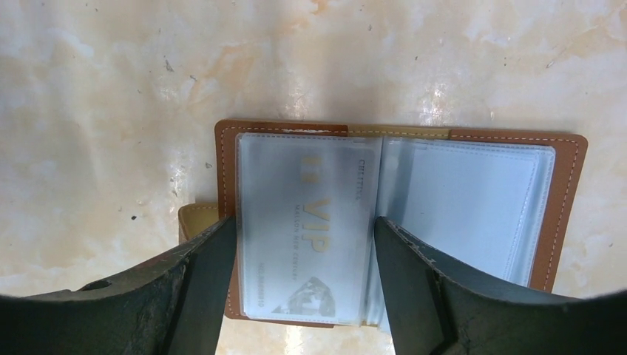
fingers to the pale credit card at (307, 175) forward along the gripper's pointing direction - 10 mm.
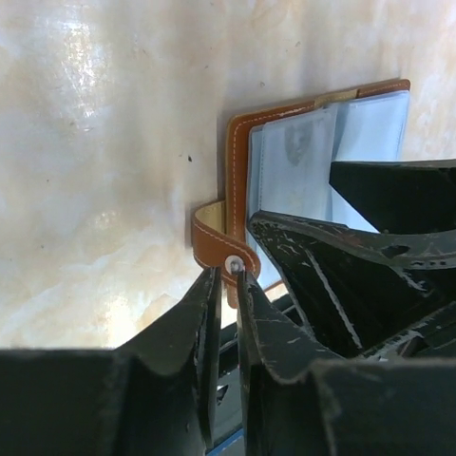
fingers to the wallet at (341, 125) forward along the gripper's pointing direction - 111 mm.
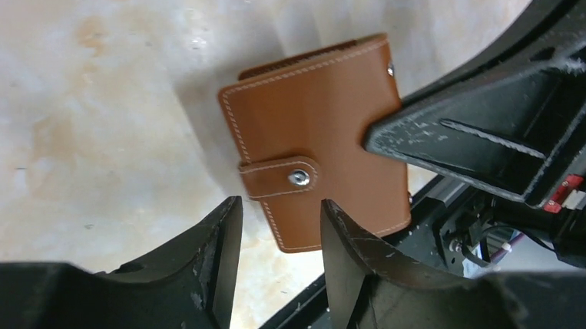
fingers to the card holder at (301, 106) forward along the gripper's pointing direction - 36 mm.
